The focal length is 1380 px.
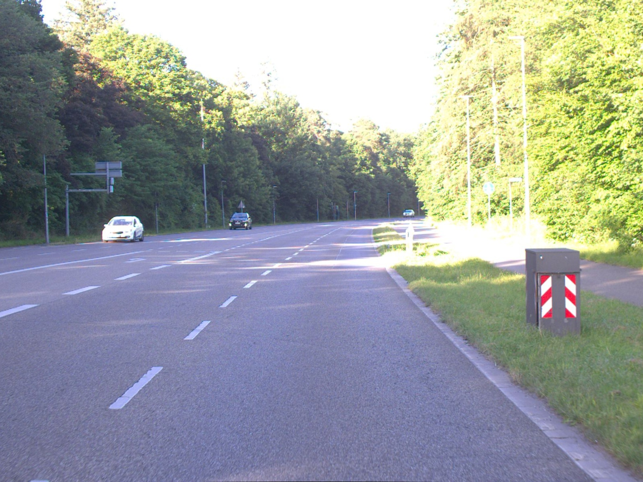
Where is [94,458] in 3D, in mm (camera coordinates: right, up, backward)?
(-1436, -1370, -8701)

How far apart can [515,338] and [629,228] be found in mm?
22857

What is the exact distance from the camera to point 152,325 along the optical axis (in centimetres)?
1910

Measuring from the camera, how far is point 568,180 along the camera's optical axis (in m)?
50.9

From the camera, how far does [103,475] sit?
8205 millimetres

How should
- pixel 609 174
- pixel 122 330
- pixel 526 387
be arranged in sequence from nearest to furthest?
pixel 526 387
pixel 122 330
pixel 609 174

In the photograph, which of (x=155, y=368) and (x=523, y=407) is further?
(x=155, y=368)

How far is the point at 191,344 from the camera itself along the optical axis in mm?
16408

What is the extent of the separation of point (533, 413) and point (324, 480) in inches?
129

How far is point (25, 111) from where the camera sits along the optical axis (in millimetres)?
71825

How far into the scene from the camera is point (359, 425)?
33.8 feet

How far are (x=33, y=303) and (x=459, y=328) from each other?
8.30m

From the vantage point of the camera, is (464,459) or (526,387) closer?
(464,459)

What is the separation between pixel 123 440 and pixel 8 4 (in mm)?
65588

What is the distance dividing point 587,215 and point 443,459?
3912 cm

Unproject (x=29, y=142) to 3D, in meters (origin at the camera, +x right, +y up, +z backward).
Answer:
(-15.39, 5.16, -72.34)

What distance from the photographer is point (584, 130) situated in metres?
43.1

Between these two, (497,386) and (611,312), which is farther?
(611,312)

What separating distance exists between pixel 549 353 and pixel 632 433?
507cm

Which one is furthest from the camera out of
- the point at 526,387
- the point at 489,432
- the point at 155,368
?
the point at 155,368

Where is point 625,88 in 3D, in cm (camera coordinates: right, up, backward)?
(977, 485, -4422)

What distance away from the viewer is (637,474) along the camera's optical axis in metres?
8.16

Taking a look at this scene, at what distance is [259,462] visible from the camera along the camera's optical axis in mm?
8751
